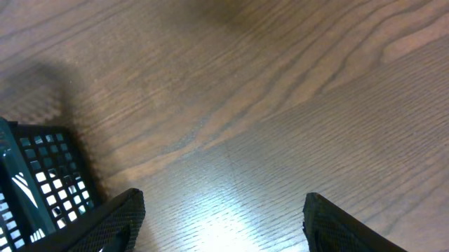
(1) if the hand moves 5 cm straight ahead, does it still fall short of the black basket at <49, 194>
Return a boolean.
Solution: true
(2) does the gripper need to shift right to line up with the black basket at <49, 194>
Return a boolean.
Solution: false
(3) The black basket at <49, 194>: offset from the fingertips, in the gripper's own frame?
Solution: left by 16.3 cm, down by 7.7 cm, forward by 9.2 cm
